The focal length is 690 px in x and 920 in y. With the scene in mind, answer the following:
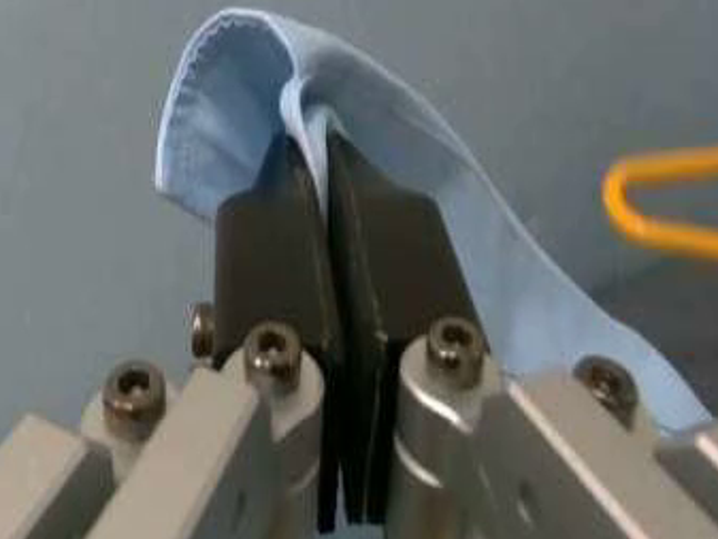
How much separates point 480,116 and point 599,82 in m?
0.111

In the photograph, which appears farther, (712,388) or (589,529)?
(712,388)

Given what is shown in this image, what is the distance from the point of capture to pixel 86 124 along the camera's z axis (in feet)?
1.530

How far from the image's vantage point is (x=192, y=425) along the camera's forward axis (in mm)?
74

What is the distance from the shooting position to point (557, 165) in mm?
627

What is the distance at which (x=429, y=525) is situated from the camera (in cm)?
9.5

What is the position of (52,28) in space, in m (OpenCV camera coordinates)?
(-0.209, -0.123, 0.437)

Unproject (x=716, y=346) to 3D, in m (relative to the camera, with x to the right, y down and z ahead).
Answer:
(0.251, 0.039, 0.544)

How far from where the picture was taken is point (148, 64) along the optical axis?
46.9 cm

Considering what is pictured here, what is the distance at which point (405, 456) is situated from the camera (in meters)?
0.093

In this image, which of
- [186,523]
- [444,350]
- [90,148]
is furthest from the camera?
[90,148]

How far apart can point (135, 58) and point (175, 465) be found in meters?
0.438

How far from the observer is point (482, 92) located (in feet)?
1.891

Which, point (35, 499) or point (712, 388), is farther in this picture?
point (712, 388)

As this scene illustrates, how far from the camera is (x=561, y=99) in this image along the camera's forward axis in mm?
606

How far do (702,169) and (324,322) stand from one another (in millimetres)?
671

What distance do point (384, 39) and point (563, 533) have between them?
1.575 feet

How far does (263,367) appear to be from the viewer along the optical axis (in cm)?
8.7

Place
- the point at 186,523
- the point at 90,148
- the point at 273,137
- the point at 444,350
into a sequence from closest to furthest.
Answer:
the point at 186,523, the point at 444,350, the point at 273,137, the point at 90,148

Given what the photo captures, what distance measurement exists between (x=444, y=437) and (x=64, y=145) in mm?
445

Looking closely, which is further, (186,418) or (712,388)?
(712,388)

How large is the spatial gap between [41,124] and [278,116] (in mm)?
383

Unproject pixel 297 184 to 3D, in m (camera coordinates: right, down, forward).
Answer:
(-0.011, -0.011, 0.118)
